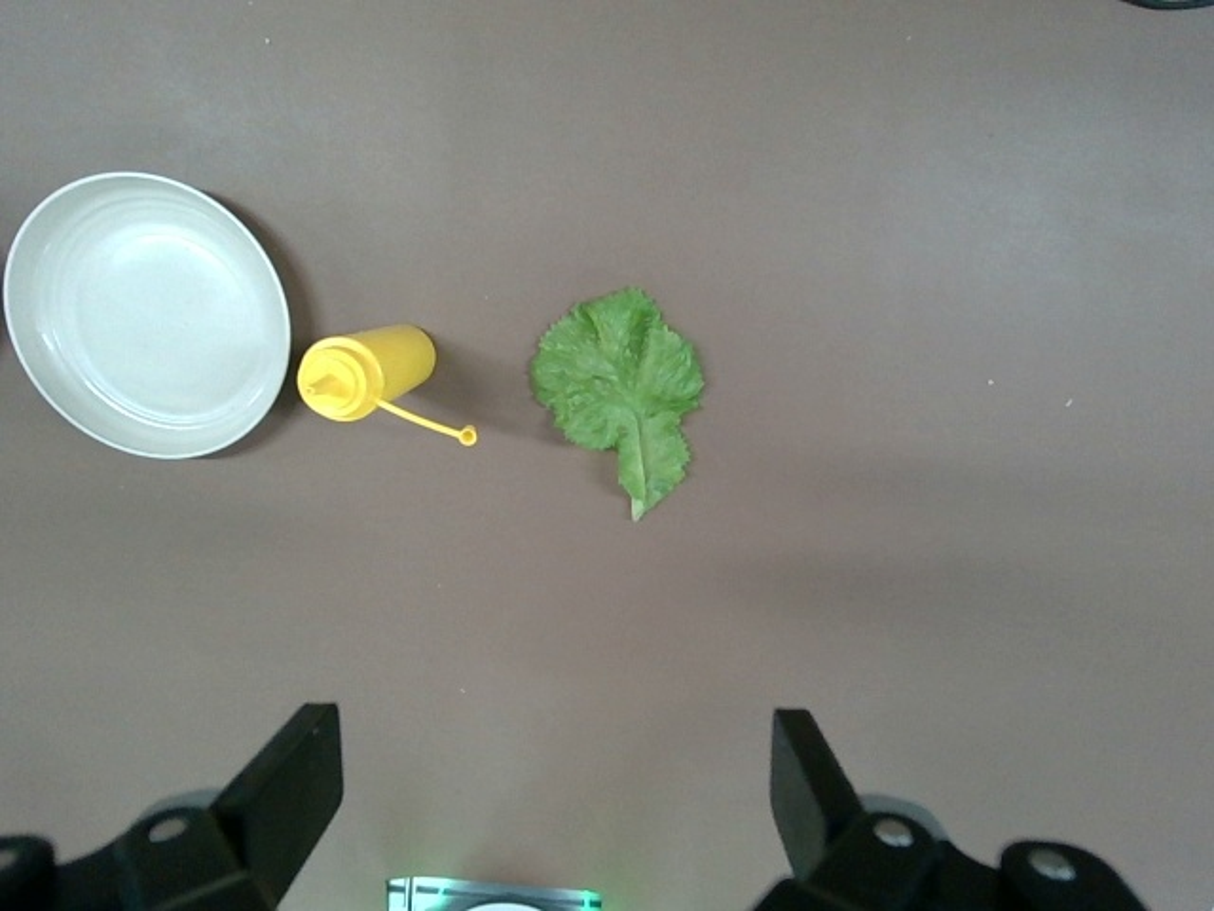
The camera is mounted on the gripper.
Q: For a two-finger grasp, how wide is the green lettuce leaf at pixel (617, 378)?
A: 140 millimetres
